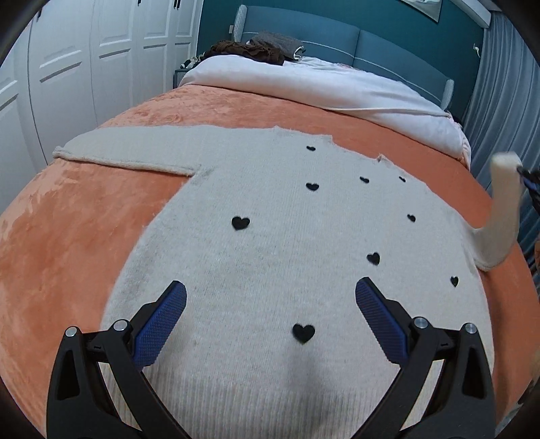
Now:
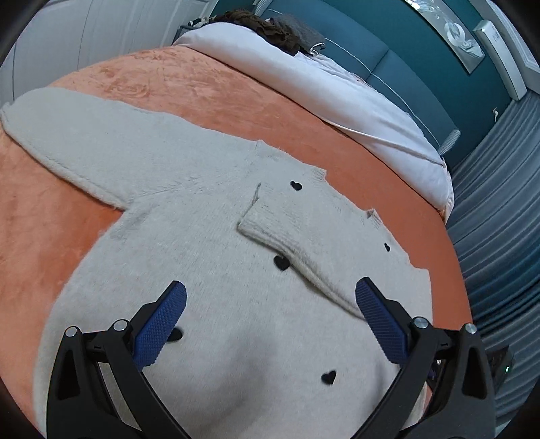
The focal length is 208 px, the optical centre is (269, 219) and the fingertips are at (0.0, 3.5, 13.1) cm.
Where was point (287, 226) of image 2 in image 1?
[309, 169]
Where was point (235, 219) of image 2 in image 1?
[270, 169]
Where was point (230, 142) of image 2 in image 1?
[254, 131]
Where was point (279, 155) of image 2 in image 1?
[292, 133]
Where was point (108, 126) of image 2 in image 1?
[164, 138]
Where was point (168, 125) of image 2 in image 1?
[207, 130]
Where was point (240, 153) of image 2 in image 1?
[263, 136]
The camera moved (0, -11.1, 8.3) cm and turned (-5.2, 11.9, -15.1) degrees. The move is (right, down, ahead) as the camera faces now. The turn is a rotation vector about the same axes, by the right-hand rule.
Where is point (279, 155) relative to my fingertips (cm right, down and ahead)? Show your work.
In image 1: (292, 133)
Lens distortion: too large to triangulate
Depth ≈ 32.6 cm
Right of the camera ≈ 1.6 cm
Down from the camera ≈ -10.3 cm
From the fingertips = (right, down, depth) − fingertips = (1.6, -10.3, 32.6) − (0.0, 3.5, 13.1) = (1.6, -13.8, 19.5) cm
If I closed now, would that point be between the fingertips? no
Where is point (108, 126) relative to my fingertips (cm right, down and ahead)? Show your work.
In image 1: (164, 138)
Lens distortion: large, but it mostly cancels out here
Corrected for the turn = (164, 138) rotated by (5.2, -11.9, 15.1) degrees = (130, 67)
Parallax in y = 67 − 126 = -59 px
Pixels from centre = 67 − 219 = -152 px
Depth = (focal length × move down − pixels from centre × move ahead) ÷ parallax = (208 × (-11.1) − (-152) × 8.3) ÷ (-59) = (-2308.8 − (-1261.6)) ÷ (-59) = -1047.2 ÷ (-59) = 17.7 cm
Right of the camera ≈ -19.5 cm
Down from the camera ≈ -11.3 cm
From the fingertips = (right, down, depth) − fingertips = (-19.5, -11.3, 17.7) − (0.0, 3.5, 13.1) = (-19.5, -14.8, 4.6) cm
If I closed now, would that point be between the fingertips? no
